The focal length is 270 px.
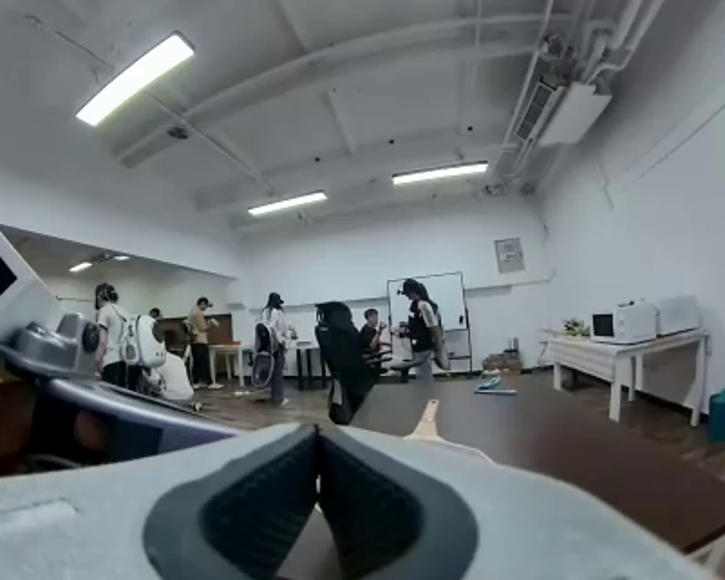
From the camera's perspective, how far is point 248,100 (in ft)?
8.12

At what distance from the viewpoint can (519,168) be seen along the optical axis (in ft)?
13.82

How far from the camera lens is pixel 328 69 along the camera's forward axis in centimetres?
235.0

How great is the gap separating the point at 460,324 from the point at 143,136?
5.59 meters

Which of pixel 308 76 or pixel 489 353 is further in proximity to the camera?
pixel 489 353

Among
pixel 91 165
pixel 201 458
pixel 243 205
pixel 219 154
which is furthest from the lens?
pixel 243 205

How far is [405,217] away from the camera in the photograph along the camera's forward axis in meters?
5.23

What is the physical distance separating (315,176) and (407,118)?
63.47 inches

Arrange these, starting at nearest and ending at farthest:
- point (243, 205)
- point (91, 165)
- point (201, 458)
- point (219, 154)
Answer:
point (201, 458) < point (91, 165) < point (219, 154) < point (243, 205)

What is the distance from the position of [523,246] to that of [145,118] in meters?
6.29

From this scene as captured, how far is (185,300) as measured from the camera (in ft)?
15.30

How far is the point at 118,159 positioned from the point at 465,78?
4.55 metres

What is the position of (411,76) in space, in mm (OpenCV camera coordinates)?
(634, -2397, 2680)

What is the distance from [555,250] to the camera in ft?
14.82

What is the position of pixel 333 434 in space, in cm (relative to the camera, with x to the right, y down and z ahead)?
(-1.0, 5.6, 9.8)

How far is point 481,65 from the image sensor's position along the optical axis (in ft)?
8.19

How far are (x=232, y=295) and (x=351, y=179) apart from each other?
334.2cm

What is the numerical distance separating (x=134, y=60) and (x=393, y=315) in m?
4.76

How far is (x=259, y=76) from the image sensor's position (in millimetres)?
2204

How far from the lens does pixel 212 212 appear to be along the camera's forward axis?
4553mm

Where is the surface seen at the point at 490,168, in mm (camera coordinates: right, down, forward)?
(2202, -2005, 4318)

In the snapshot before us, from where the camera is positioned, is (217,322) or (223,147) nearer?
(223,147)

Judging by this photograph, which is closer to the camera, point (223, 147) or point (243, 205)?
point (223, 147)
